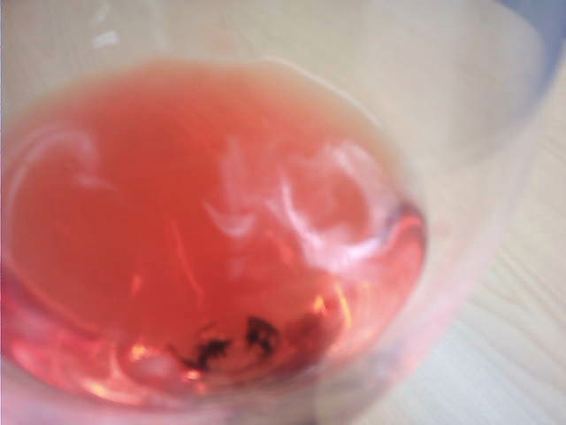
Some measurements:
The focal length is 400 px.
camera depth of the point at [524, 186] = 33.7 cm
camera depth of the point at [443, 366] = 23.5 cm
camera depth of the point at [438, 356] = 23.9 cm
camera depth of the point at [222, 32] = 50.9 cm
